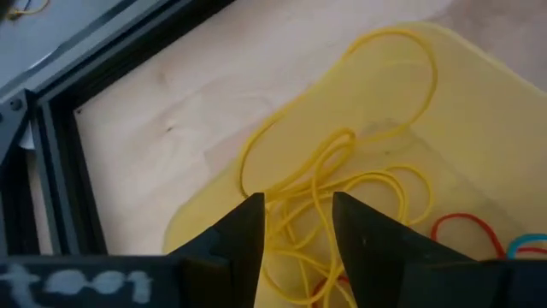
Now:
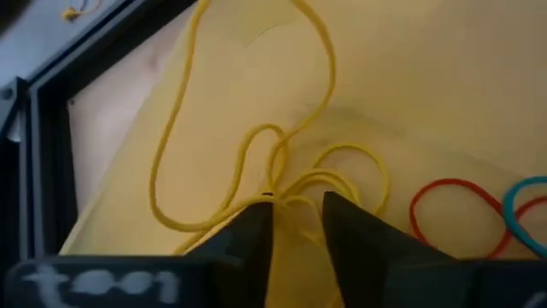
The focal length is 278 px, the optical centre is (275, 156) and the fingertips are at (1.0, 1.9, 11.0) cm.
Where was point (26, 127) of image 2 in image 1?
[40, 135]
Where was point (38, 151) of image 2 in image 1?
[58, 156]
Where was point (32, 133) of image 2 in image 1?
[49, 141]
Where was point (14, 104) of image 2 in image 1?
[25, 115]
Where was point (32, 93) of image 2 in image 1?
[42, 105]
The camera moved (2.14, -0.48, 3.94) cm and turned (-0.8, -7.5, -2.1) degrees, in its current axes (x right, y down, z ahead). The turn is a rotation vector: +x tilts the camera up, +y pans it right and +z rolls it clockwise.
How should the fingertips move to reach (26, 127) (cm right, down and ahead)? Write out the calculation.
Match in image 1: (40, 135)
Lens distortion: small
With the camera's turn undone = (40, 135) rotated by (0.8, 7.5, 2.1) degrees = (97, 126)
Parallax in x = 97 - 26 = 71 px
Pixels from centre = 97 - 275 = -178 px
Depth = (focal length × move right - pixels from centre × move ahead) / parallax = (278 × 2.14 - (-178) × 3.94) / 71 = (594.92 - (-701.32)) / 71 = 1296.24 / 71 = 18.3 cm
Right of the camera ≈ -16.6 cm
Down from the camera ≈ -2.0 cm
From the fingertips = (right, down, depth) - fingertips = (-16.6, -2.0, 18.3) - (1.0, 1.9, 11.0) = (-17.6, -3.9, 7.3) cm
Would the fingertips close on that exact spot? no
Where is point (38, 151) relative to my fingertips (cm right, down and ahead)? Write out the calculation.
Match in image 1: (58, 156)
Lens distortion: small
With the camera's turn undone = (58, 156) rotated by (0.8, 7.5, 2.1) degrees = (112, 146)
Parallax in x = 112 - 38 = 74 px
Pixels from centre = 112 - 275 = -163 px
Depth = (focal length × move right - pixels from centre × move ahead) / parallax = (278 × 2.14 - (-163) × 3.94) / 74 = (594.92 - (-642.22)) / 74 = 1237.14 / 74 = 16.7 cm
Right of the camera ≈ -14.4 cm
Down from the camera ≈ -0.4 cm
From the fingertips = (right, down, depth) - fingertips = (-14.4, -0.4, 16.7) - (1.0, 1.9, 11.0) = (-15.4, -2.3, 5.7) cm
Would the fingertips close on that exact spot? no
